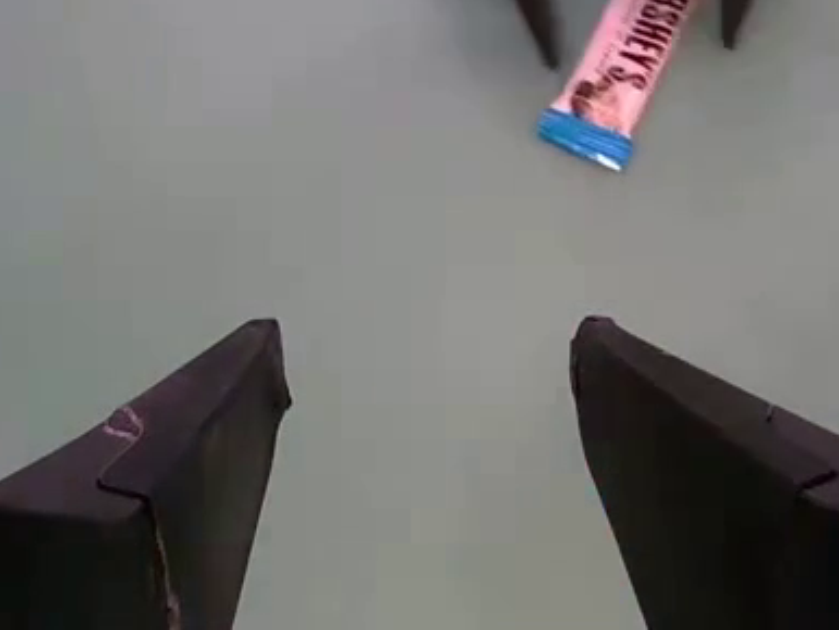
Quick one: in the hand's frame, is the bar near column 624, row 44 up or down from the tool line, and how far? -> The gripper should go 32mm up.
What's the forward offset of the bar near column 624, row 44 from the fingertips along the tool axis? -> It's 179mm.
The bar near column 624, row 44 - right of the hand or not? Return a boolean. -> True
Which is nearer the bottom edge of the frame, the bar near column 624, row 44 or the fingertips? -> The fingertips are nearer the bottom of the frame than the bar near column 624, row 44.
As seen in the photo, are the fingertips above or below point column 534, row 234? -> The fingertips appear below point column 534, row 234 in the photo.
